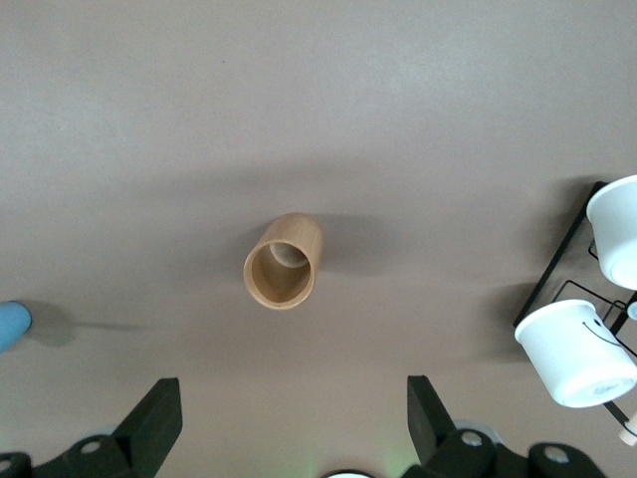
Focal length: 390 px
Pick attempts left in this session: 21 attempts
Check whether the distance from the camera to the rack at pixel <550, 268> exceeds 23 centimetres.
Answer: Yes
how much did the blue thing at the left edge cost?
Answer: Can't tell from the photo.
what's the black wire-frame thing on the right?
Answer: It's a rack holding white cups.
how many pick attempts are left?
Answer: There are 21 attempts left.
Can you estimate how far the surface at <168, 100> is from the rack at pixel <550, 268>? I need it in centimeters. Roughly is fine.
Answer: I get 55 centimetres.
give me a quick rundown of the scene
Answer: A plain light grey-beige surface with a tan hollow cylinder lying near the middle and a rounded blue object cut off at the left edge. On the right, two white cups hang on a black wire rack, one with a simple face line drawn on it. Black gripper parts show along the bottom.
